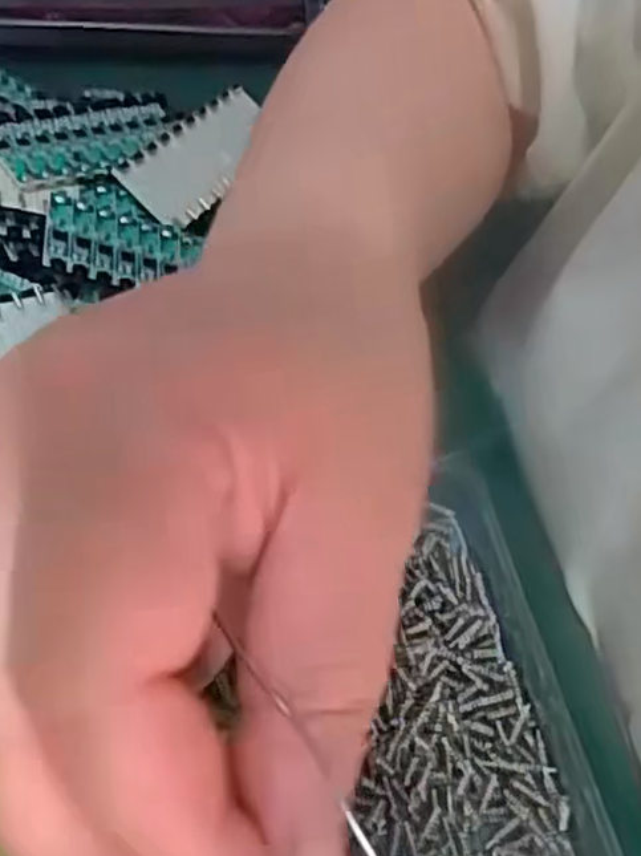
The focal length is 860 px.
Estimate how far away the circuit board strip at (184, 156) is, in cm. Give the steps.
Opposite edges: (138, 204), (261, 109)
True size ≈ 6.0 cm
Apparent size = √((261 - 138)² + (204 - 109)²) = 155 px
Distance from the camera = focal length × true size / apparent size = 860 × 6.0 / 155 = 33.3 cm
